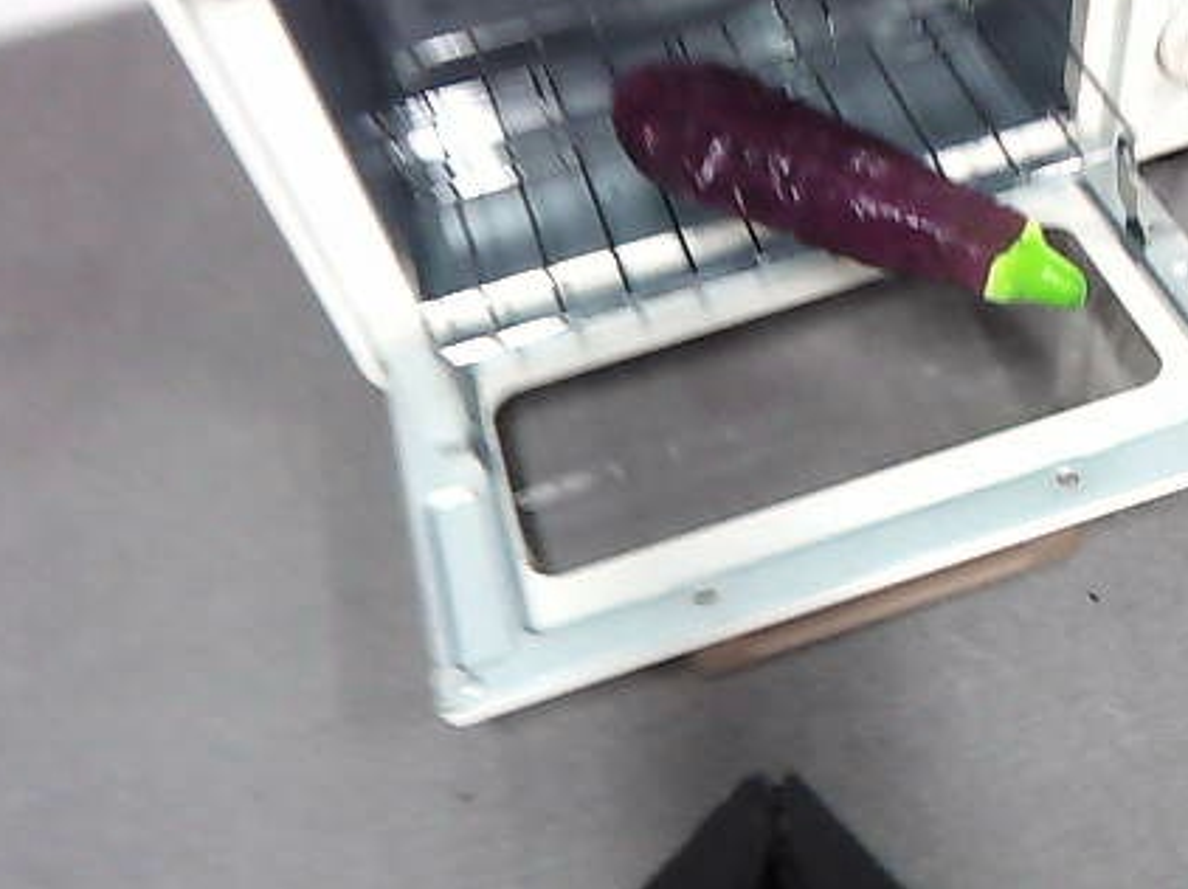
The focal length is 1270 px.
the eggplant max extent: 7 inches
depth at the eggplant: 17 inches
